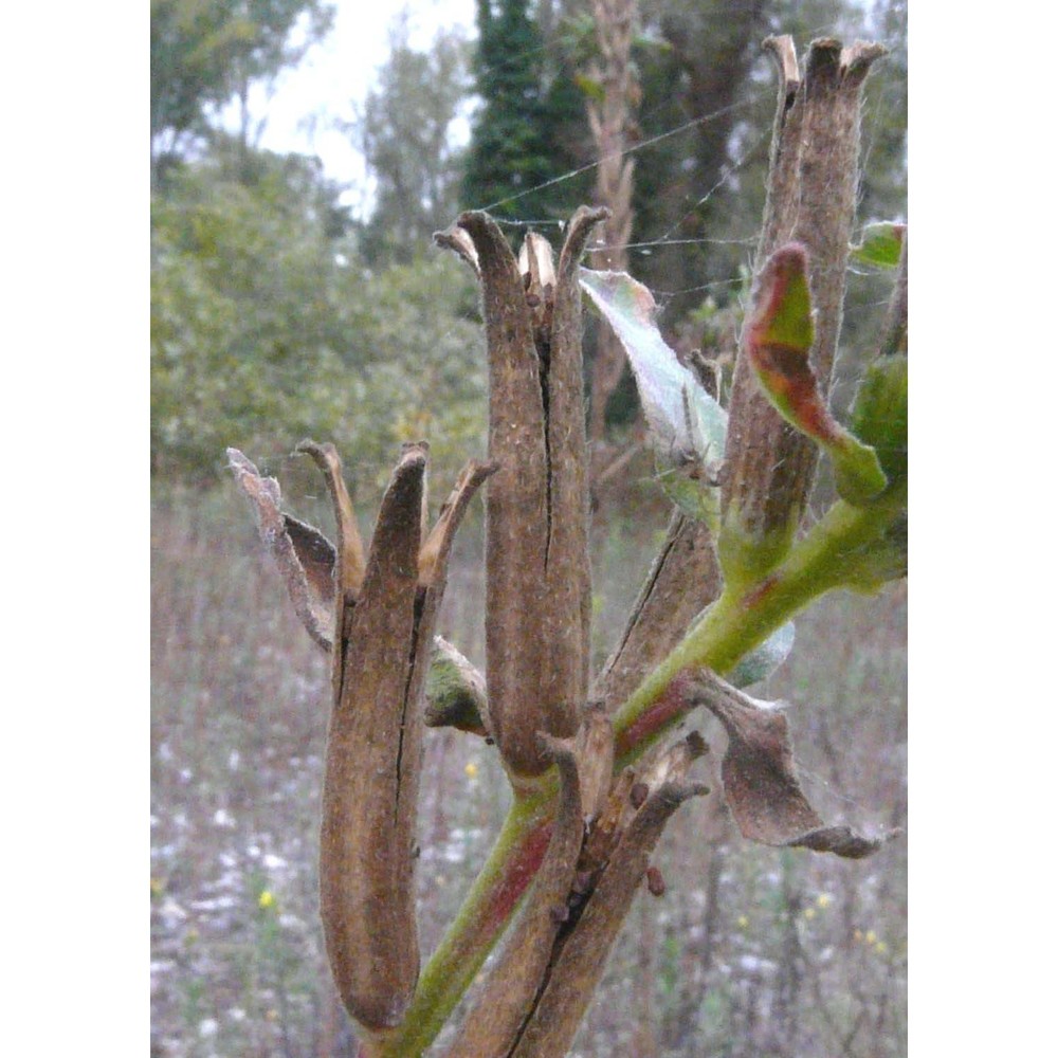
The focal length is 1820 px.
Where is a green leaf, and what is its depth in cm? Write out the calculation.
Position in the image: (798, 376)
Endpoints: (762, 270), (857, 505)
Apparent span = sqrt((857 - 762)^2 + (505 - 270)^2) = 253 px
Physical span ≈ 1.2 cm
Depth = focal length * physical span / apparent span = 1820 * 1.2 / 253 = 8.6 cm
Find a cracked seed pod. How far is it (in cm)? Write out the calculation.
Position in the image: (379, 735)
Endpoints: (362, 1023), (404, 448)
Apparent span = sqrt((404 - 362)^2 + (1023 - 448)^2) = 577 px
Physical span ≈ 3.0 cm
Depth = focal length * physical span / apparent span = 1820 * 3.0 / 577 = 9.5 cm
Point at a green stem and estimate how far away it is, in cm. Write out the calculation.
Position in the image: (633, 739)
Endpoints: (379, 1052), (895, 489)
Apparent span = sqrt((895 - 379)^2 + (1052 - 489)^2) = 764 px
Physical span ≈ 4.0 cm
Depth = focal length * physical span / apparent span = 1820 * 4.0 / 764 = 9.5 cm
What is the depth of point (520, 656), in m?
0.098
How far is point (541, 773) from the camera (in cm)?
9.8
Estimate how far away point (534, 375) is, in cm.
9.7
